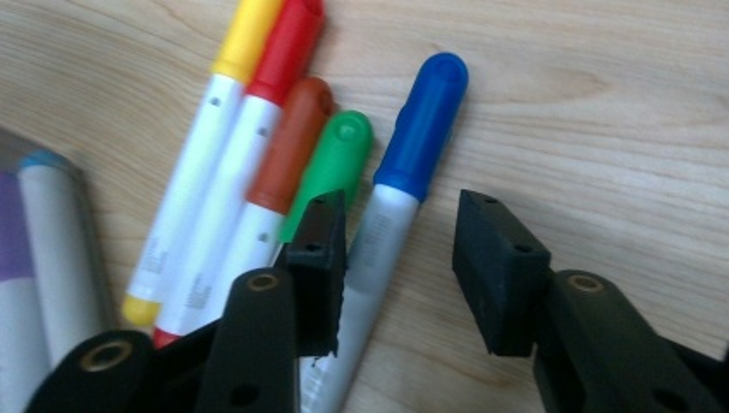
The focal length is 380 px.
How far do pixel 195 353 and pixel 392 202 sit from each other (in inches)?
2.51

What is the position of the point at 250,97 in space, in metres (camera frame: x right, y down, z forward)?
(-0.039, -0.037, 0.128)

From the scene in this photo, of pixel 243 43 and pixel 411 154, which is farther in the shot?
pixel 243 43

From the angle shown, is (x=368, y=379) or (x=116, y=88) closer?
(x=368, y=379)

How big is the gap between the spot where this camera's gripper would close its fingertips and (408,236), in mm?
10

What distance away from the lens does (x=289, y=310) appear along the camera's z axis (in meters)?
0.062

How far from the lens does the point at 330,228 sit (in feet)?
0.255

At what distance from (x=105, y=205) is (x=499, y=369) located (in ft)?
0.520

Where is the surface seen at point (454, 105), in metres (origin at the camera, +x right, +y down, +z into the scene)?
(0.028, -0.031, 0.114)

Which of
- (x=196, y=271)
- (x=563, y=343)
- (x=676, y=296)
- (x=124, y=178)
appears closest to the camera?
(x=563, y=343)

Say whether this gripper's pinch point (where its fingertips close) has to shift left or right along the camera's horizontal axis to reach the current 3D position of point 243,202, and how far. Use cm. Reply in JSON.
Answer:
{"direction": "left", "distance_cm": 4.8}

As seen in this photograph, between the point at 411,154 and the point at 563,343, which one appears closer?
the point at 563,343

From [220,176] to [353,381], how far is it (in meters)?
0.079

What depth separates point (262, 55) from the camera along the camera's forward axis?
13.2 centimetres

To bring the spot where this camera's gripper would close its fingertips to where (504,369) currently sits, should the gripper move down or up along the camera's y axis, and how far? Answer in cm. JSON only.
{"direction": "down", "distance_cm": 4.0}

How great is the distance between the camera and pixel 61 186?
0.142 meters

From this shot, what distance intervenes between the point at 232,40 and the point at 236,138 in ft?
0.125

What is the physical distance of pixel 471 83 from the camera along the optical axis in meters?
0.125

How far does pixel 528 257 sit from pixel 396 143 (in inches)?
2.21

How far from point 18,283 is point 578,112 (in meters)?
0.195

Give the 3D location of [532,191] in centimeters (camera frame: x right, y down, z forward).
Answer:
(5.1, -0.4, 11.4)

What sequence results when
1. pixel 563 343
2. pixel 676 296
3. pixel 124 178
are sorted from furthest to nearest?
1. pixel 124 178
2. pixel 676 296
3. pixel 563 343

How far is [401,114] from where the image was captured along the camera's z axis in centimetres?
11.5

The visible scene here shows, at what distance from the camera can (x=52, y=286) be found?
0.127 m

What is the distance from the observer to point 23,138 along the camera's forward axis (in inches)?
5.80

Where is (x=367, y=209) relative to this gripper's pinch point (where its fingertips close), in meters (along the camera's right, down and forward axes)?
(-0.008, -0.006, 0.000)

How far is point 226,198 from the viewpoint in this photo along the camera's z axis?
0.123 metres
